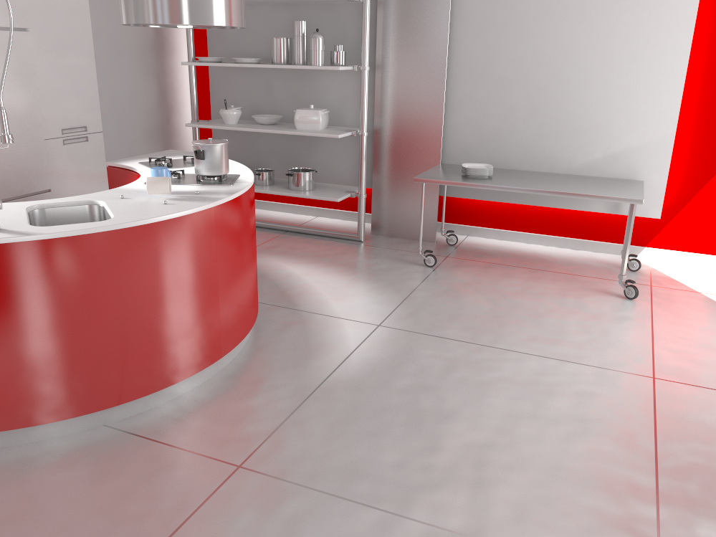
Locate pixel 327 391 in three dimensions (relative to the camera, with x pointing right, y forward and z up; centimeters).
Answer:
(-14, 305, -59)

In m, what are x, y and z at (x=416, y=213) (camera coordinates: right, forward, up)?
(0.50, 5.45, 0.47)

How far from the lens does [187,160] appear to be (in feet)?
12.7

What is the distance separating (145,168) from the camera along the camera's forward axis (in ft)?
12.0

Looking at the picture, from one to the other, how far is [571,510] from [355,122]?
12.9 ft

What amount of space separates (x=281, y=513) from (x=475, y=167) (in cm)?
322

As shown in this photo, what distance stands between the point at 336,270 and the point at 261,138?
6.12ft

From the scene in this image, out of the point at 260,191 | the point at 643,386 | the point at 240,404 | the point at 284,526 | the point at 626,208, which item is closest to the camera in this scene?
the point at 284,526

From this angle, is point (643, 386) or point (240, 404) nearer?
point (240, 404)

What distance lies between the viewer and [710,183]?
15.9 feet

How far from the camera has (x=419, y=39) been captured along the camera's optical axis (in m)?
5.02

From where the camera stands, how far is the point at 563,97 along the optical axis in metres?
4.79

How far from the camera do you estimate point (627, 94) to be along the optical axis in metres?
4.62

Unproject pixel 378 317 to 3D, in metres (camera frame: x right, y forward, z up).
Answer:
(0.12, 3.90, -0.30)

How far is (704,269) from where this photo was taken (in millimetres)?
4933

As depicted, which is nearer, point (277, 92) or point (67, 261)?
point (67, 261)

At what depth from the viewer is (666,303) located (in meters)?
4.23

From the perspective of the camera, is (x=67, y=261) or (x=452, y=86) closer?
(x=67, y=261)

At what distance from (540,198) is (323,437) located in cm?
315

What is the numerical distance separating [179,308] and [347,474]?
1040 millimetres

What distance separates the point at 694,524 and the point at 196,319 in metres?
2.14

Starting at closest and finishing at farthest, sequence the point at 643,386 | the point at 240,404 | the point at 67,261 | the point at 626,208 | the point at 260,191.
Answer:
1. the point at 67,261
2. the point at 240,404
3. the point at 643,386
4. the point at 626,208
5. the point at 260,191

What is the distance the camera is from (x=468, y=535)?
215 centimetres
